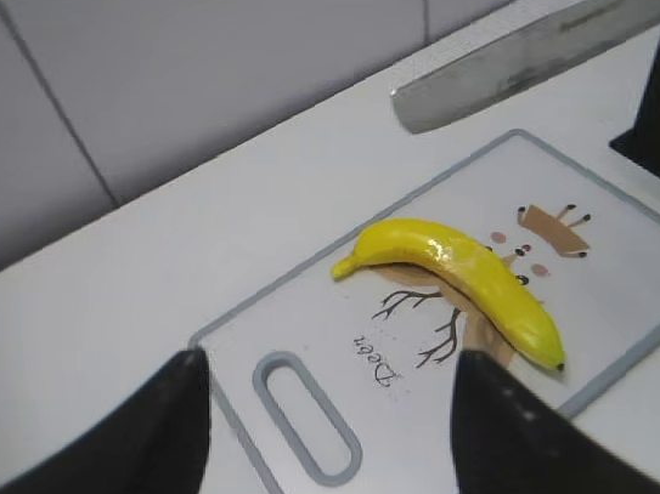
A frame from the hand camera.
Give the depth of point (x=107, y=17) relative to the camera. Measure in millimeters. 511 mm
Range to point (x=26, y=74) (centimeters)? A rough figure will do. 51 cm
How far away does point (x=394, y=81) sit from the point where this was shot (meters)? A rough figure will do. 0.67 m
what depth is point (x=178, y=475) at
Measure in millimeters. 109 mm
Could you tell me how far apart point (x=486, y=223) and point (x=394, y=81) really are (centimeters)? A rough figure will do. 23 cm
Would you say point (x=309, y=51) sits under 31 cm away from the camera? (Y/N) N
